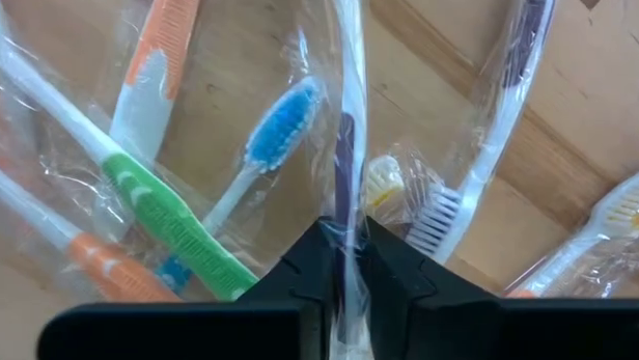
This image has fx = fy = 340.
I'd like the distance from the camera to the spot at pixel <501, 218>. Maybe 12.0 centimetres.
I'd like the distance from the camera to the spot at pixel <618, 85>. Maybe 11.0 centimetres.
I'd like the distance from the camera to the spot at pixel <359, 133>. Maybe 10.5 centimetres.
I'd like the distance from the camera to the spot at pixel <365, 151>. Maybe 10.6 centimetres.
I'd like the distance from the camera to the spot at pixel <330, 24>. Maybe 9.8 centimetres.
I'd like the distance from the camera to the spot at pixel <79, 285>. Maybe 11.4 centimetres.
